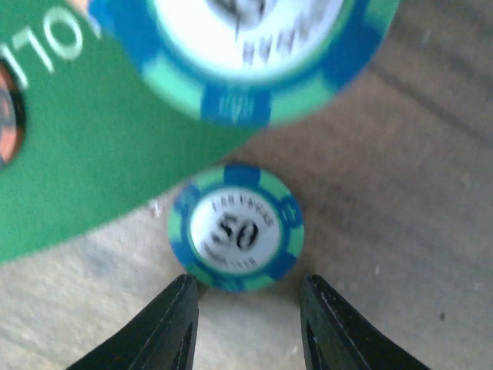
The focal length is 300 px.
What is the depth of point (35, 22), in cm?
7.6
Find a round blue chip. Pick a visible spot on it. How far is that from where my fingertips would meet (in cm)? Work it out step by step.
Where the fingertips would meet: pixel (249, 293), depth ≈ 9.5 cm
Round blue chip: pixel (236, 230), depth ≈ 8.9 cm
Forward = object depth − fingertip depth = 8.9 − 9.5 = -0.6 cm
Right of the fingertips ≈ -0.4 cm
Down from the fingertips ≈ -2.1 cm
Distance = √(forward² + right² + down²) = √((-0.6)² + (-0.4)² + (-2.1)²) = 2.2 cm
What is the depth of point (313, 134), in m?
0.08
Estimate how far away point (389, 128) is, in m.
0.08
